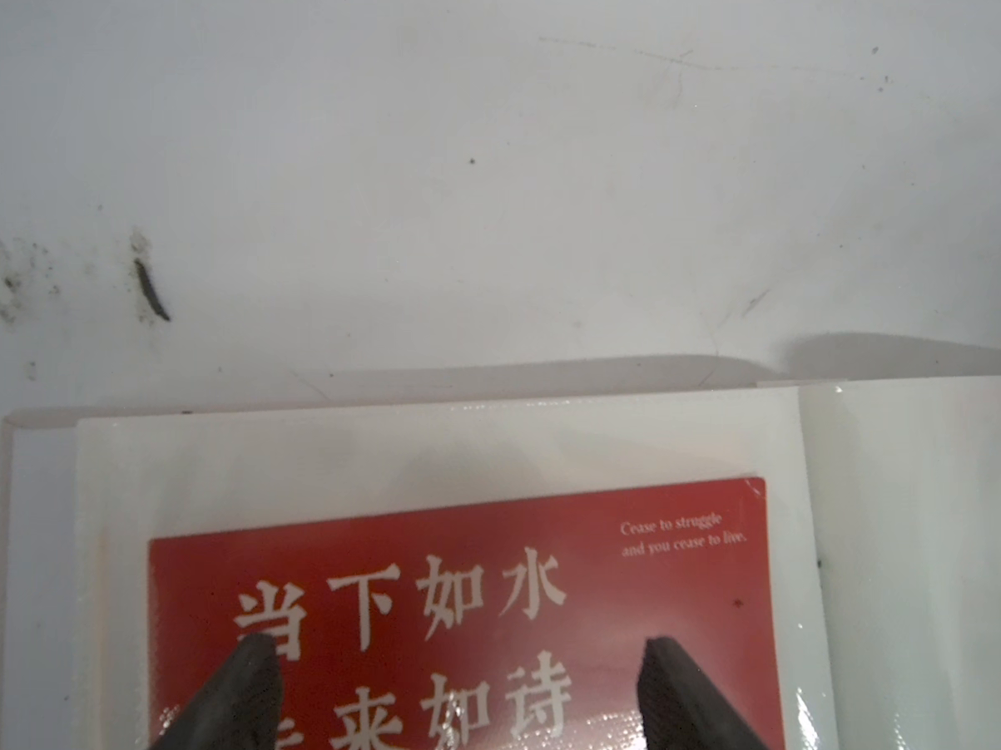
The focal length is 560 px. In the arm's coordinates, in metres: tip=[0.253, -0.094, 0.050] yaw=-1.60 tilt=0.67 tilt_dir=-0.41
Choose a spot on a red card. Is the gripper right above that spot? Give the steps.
Red card: pixel (695, 579)
Going straight down, the gripper lands at: (442, 626)
Error right in the image ≈ 0.062 m
Error up in the image ≈ 0.005 m
Image right, in the arm's axes = (cos(yaw), sin(yaw)) = (cos(-1.60), sin(-1.60)) = (-0.029, -1.000)
Image up, in the arm's axes = (-sin(yaw), cos(yaw)) = (1.000, -0.029)
Move = error right × image right + error up × image up = 0.062 × (-0.029, -1.000) + 0.005 × (1.000, -0.029) = (0.003, -0.062) m
Target = tip + move = (0.253, -0.094) + (0.003, -0.062) = (0.256, -0.156) m
Length of the move = √(0.003² + (-0.062)²) = 0.062 m
Lined up (within 0.02 m)? 0.062 ≥ 0.02, so no
